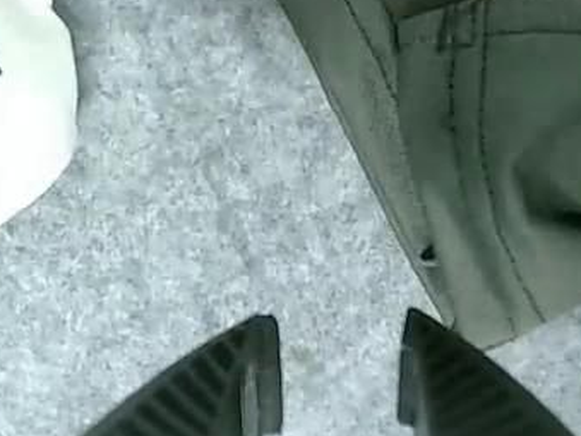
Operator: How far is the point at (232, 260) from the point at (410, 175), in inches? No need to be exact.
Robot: approx. 2 in
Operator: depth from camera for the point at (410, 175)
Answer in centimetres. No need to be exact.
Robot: approx. 18 cm
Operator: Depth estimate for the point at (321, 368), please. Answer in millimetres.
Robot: approx. 208 mm
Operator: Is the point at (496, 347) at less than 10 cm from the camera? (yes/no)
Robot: no
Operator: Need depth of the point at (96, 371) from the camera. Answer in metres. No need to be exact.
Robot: approx. 0.21 m
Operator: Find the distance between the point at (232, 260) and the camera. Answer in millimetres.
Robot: approx. 195 mm
